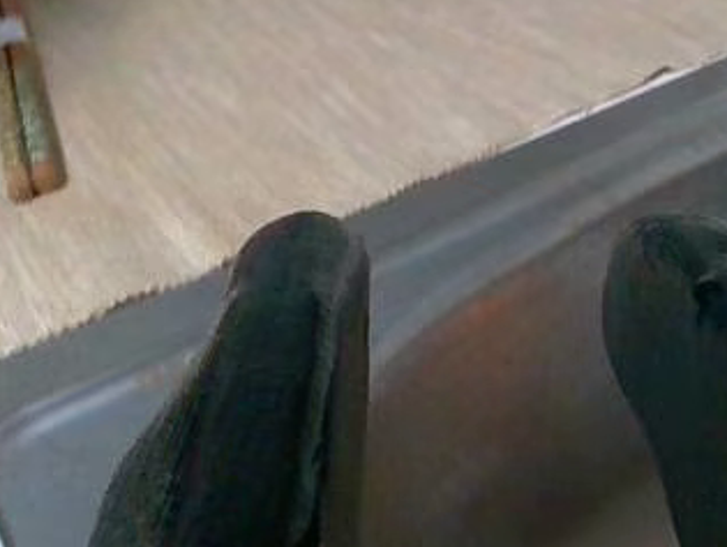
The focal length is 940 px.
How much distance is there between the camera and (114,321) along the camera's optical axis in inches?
8.37

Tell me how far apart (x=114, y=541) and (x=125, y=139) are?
225mm

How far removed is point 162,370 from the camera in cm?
20.2

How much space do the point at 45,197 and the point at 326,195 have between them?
0.07m

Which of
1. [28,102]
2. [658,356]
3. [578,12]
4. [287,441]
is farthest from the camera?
[578,12]

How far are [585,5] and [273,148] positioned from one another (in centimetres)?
16.0

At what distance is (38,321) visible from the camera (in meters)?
0.21

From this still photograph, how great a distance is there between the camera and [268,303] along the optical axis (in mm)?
83

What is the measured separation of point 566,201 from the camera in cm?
25.5

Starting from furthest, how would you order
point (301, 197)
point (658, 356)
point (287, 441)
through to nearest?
1. point (301, 197)
2. point (658, 356)
3. point (287, 441)

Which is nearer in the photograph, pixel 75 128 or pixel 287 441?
pixel 287 441

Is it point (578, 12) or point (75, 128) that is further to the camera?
point (578, 12)

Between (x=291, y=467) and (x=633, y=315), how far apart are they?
47mm

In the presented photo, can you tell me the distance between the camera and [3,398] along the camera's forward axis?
0.19m

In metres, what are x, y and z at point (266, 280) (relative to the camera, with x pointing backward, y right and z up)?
(-0.088, -0.009, 0.000)

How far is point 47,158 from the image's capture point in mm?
266

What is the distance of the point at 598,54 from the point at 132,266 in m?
0.18

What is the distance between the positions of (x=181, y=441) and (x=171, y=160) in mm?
207

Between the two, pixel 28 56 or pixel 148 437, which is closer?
pixel 148 437

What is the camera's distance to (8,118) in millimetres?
282

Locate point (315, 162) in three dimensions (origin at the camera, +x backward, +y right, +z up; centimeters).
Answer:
(-26.7, -1.4, 3.2)

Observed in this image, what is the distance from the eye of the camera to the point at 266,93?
0.983ft

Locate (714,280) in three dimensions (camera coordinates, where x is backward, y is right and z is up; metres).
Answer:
(-0.082, 0.031, -0.001)
